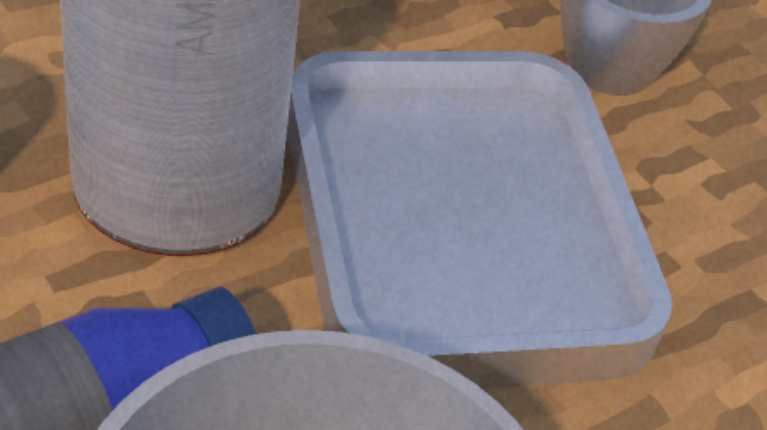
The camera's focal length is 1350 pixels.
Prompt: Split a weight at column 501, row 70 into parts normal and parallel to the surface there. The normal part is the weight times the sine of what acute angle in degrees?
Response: 1

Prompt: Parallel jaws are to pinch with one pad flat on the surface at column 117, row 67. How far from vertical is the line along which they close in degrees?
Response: 90

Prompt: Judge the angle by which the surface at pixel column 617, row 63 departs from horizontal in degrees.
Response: 74

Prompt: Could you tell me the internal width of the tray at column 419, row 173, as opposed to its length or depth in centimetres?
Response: 9.5

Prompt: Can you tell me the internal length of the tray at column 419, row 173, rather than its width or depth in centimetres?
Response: 12.4

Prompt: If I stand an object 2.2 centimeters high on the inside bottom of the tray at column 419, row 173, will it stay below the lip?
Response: nope

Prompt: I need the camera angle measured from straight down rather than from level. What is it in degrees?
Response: 45

